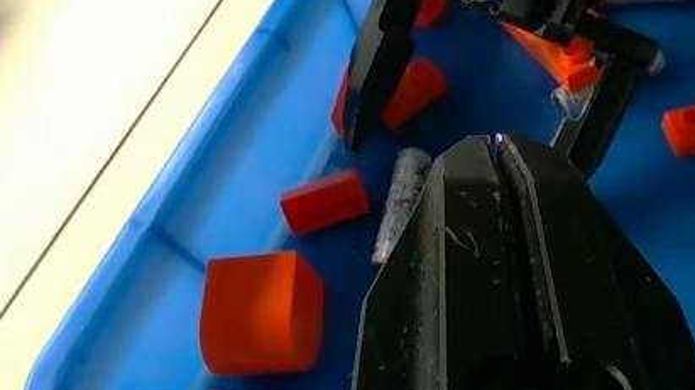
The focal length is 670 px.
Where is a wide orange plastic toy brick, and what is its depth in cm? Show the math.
Pixel: (261, 313)
Edge pixels: (202, 314), (322, 314)
Span in pixels = 322 - 202 = 120 px
Real span ≈ 3.7 cm
Distance from the camera = focal length · real span / span in pixels = 670 · 3.7 / 120 = 20.7 cm
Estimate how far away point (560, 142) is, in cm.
21.7
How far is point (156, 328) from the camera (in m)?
0.199
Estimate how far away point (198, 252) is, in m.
0.212
